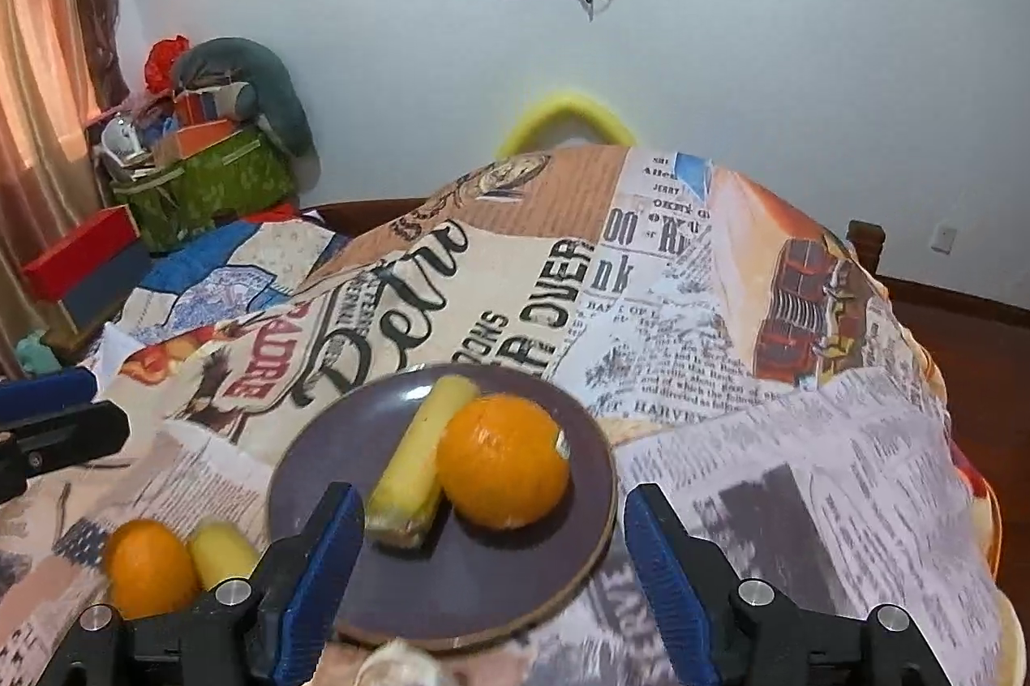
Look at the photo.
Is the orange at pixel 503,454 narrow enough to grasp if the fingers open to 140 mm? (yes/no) yes
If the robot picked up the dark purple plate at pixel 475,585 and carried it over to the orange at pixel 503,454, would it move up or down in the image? up
